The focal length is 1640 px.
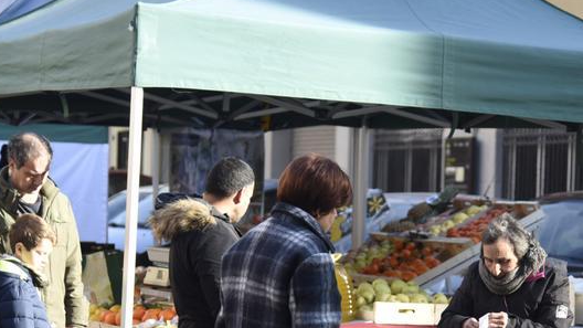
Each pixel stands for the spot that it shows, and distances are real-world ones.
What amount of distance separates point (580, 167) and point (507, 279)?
1626 cm

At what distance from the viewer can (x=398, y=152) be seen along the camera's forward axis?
1126 inches

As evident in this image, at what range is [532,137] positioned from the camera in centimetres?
2430

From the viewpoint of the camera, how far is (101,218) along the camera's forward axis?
18.8 m

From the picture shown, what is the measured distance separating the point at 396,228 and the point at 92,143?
7741mm

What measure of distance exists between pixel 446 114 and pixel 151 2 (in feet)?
10.8

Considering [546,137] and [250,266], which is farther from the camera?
[546,137]

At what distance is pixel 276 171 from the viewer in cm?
3160

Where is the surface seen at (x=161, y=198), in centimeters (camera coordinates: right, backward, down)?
(-62, -794, 17)

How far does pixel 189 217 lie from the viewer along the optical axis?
7196mm

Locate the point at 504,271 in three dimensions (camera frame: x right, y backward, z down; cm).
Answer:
(97, -750, 49)

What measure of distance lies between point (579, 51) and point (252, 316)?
395 centimetres

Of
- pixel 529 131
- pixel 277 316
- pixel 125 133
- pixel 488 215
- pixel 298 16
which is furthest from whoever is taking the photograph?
pixel 125 133

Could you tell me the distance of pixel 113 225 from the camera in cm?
2015

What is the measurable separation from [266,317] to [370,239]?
547 cm

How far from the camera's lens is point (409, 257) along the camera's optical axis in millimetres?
10663

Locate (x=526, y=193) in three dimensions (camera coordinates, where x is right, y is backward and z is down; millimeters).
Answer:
(3497, -24407, 442)

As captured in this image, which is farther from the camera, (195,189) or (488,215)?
(195,189)

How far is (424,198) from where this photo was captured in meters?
18.0

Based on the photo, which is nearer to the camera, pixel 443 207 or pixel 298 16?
pixel 298 16

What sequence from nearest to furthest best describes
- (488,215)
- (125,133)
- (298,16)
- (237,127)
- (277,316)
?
(277,316) < (298,16) < (488,215) < (237,127) < (125,133)

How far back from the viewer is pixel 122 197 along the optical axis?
22000 mm

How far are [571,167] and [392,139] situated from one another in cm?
567
